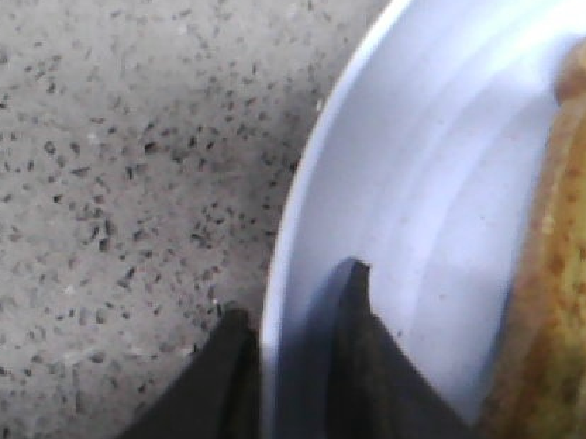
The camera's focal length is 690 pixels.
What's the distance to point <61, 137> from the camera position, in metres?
0.142
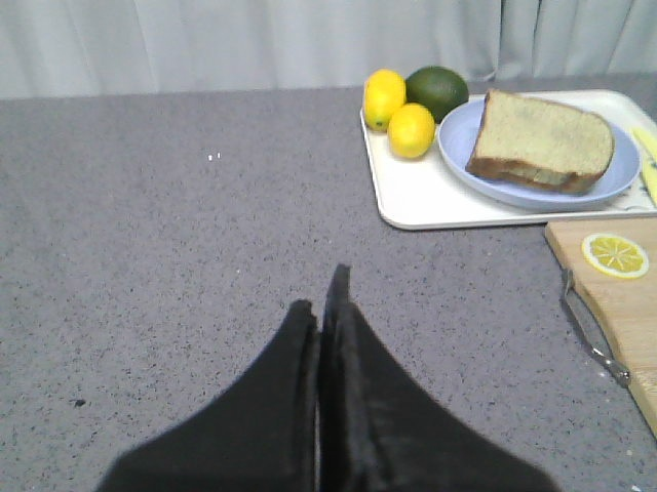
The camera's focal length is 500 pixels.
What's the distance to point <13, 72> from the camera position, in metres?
0.746
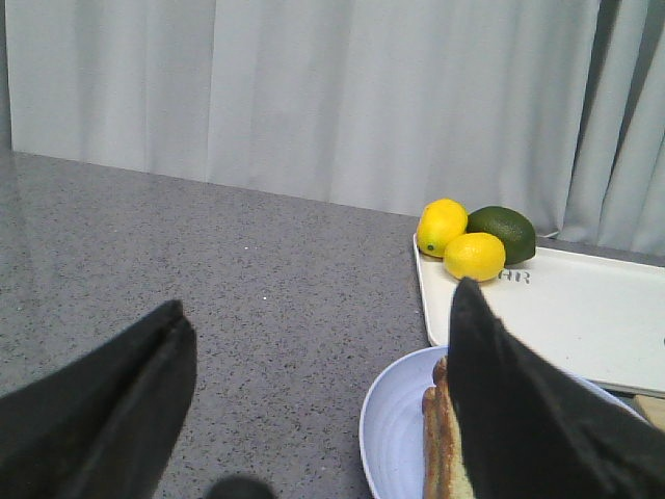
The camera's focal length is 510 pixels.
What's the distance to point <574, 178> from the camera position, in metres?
0.732
